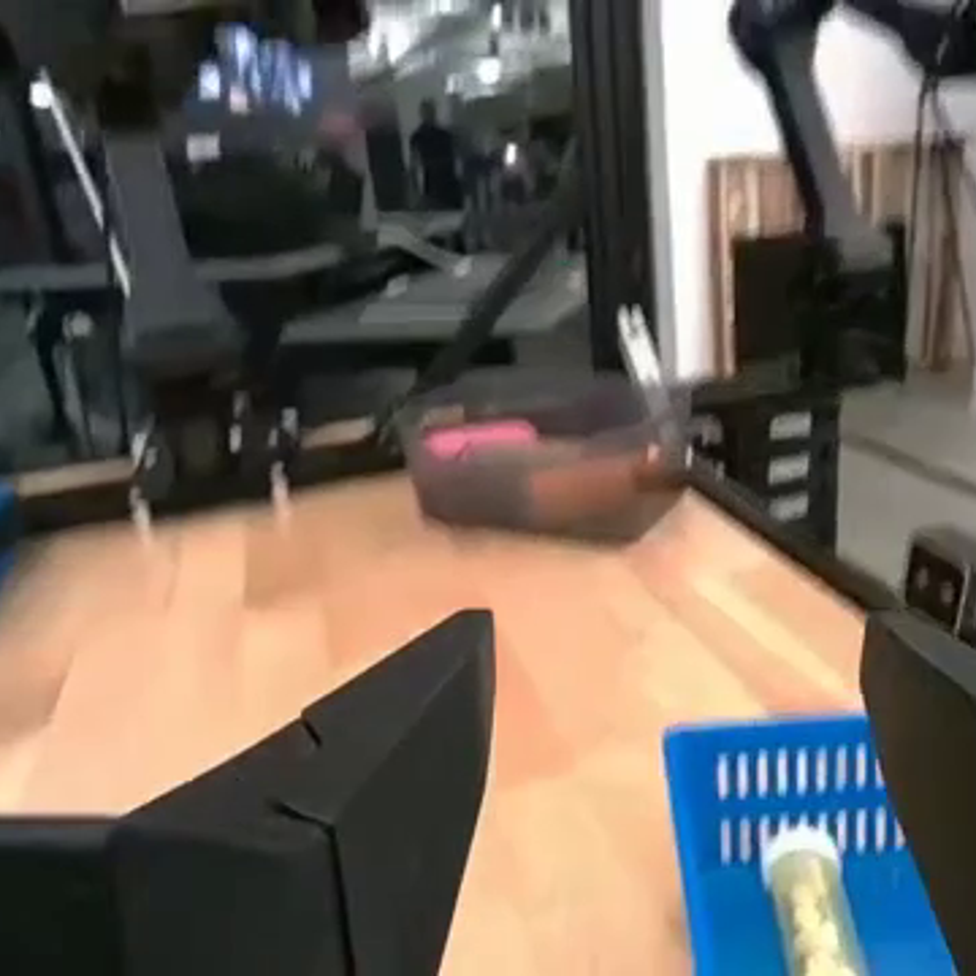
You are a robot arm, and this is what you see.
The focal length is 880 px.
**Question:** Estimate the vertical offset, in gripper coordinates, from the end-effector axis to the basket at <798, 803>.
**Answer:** Down: 175 millimeters

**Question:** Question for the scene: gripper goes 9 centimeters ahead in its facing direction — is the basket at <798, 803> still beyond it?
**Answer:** Yes

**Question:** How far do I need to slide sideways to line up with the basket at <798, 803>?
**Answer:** Right: 70 millimeters

